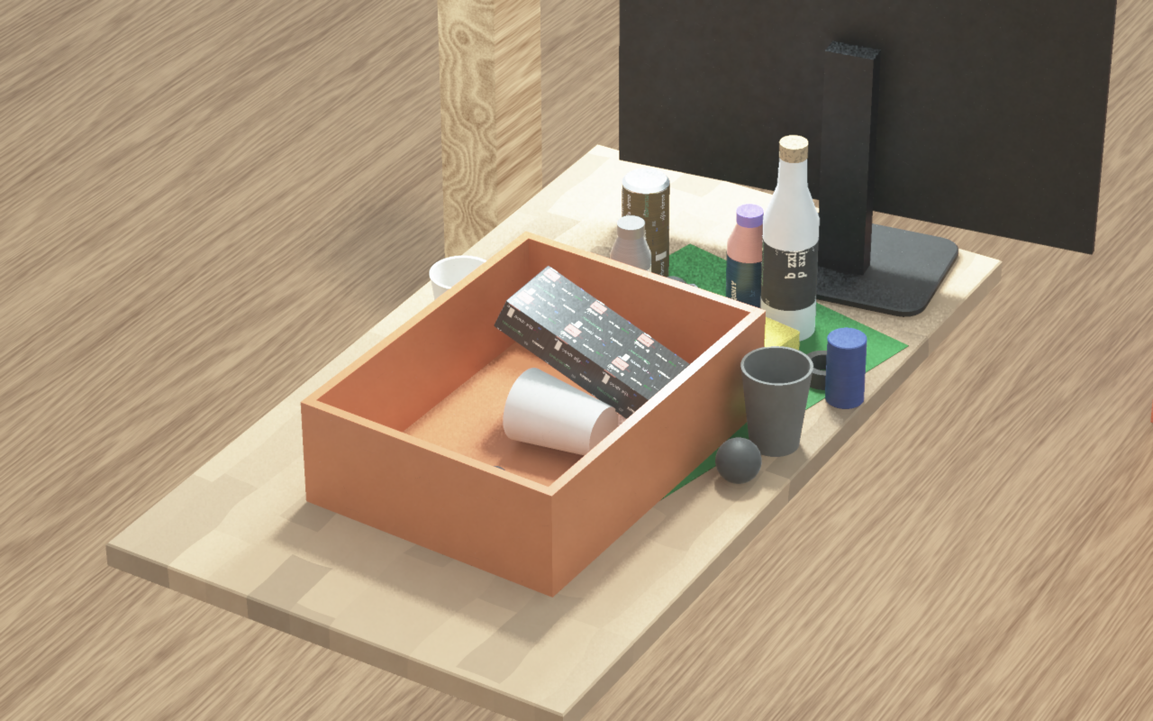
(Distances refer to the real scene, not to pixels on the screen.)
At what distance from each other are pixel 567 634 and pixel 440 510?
188mm

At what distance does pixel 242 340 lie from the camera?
17.646 ft

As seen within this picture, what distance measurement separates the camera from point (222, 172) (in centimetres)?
583.7

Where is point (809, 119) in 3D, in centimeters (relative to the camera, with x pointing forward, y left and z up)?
(372.5, -25.7, 26.6)

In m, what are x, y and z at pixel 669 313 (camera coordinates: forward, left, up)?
(3.560, -0.098, 0.050)

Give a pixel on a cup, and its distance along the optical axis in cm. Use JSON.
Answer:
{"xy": [776, 397], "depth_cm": 343.4}

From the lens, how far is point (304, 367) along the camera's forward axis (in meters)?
5.311

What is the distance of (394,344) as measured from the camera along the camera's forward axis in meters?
3.454

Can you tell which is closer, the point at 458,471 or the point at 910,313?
the point at 458,471

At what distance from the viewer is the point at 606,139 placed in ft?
19.463

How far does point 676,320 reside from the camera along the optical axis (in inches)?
140.11

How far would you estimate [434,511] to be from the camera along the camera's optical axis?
3.320 meters

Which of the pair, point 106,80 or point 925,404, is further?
point 106,80

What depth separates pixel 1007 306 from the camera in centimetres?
545.5

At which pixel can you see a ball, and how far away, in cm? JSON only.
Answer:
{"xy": [738, 460], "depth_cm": 341.5}

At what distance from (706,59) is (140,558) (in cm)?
87.5

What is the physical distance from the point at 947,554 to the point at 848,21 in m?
1.417

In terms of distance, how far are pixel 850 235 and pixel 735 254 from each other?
0.158 metres

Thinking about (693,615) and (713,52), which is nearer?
(713,52)
